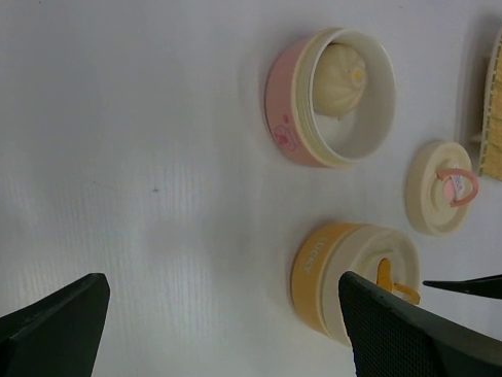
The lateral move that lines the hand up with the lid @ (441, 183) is twenty-six centimetres right.
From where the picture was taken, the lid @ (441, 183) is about forty-eight centimetres away.
